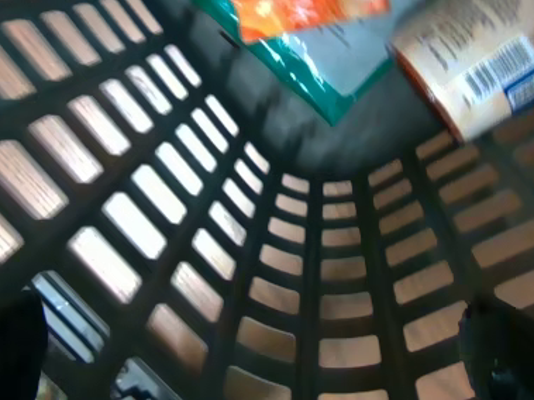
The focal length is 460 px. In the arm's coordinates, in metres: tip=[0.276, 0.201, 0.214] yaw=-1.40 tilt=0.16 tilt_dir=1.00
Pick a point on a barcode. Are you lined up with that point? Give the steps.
Barcode: at (496, 71)
Going straight down, the gripper lands at: (285, 102)
Gap right in the picture ≈ 0.091 m
Gap up in the picture ≈ 0.032 m
Picture right, in the arm's axes = (cos(yaw), sin(yaw)) = (cos(-1.40), sin(-1.40)) = (0.170, -0.985)
Picture up, in the arm's axes = (-sin(yaw), cos(yaw)) = (0.985, 0.170)
Move = gap right · picture right + gap up · picture up = 0.091 · (0.170, -0.985) + 0.032 · (0.985, 0.170) = (0.047, -0.084) m
Goal = tip + move = (0.276, 0.201) + (0.047, -0.084) = (0.323, 0.117) m
Distance to move = √(0.047² + (-0.084)²) = 0.096 m
Lined up (within 0.02 m)? 0.096 ≥ 0.02, so no
